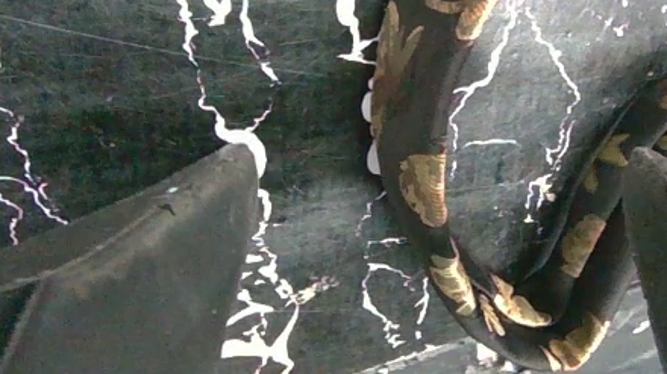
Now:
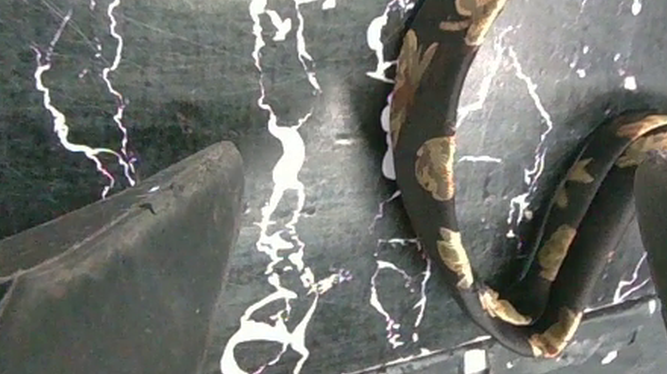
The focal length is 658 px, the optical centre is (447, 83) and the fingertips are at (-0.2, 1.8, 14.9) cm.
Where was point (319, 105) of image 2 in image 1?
[279, 99]
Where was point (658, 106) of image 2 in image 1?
out of view
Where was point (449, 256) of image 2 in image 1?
[446, 284]
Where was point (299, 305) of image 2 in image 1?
[277, 317]
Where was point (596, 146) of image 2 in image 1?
[634, 119]
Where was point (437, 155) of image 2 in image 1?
[423, 174]
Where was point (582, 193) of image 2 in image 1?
[615, 176]
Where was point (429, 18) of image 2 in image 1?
out of view
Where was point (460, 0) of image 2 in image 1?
out of view
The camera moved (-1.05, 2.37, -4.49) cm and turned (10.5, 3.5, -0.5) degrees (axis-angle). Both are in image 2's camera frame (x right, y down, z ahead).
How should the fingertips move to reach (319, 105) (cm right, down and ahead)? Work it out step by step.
In image 1: (279, 99)
Lens distortion: small
Without the rotation = (279, 99) rotated by (-10.5, -3.5, 0.5) degrees = (231, 221)
Shift in y = 221 - 105 = 116 px
Pixels from centre = 221 - 83 = 138 px
Depth = (focal length * move down - pixels from centre * move ahead) / shift = (658 * 2.37 - 138 * (-4.49)) / 116 = (1559.46 - (-619.62)) / 116 = 2179.08 / 116 = 18.8 cm
Right of the camera = (x - centre x) * depth / focal length = (319 - 447) * 18.8 / 658 = -3.7 cm
Down from the camera = (y - centre y) * depth / focal length = (105 - 83) * 18.8 / 658 = 0.6 cm
Offset = (right, down, depth) - fingertips = (-3.7, 0.6, 18.8) - (-0.2, 1.8, 14.9) = (-3.5, -1.2, 3.9) cm
Would the fingertips close on that exact spot? no
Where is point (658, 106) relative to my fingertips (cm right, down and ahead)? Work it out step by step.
In image 1: out of view, so can't triangulate
Depth ~ 25.9 cm
Right of the camera = (x - centre x) * depth / focal length = (658 - 447) * 25.9 / 658 = 8.3 cm
Down from the camera = (y - centre y) * depth / focal length = (106 - 83) * 25.9 / 658 = 0.9 cm
Offset = (right, down, depth) - fingertips = (8.3, 0.9, 25.9) - (-0.2, 1.8, 14.9) = (8.5, -0.9, 11.0) cm
Would the fingertips close on that exact spot? no
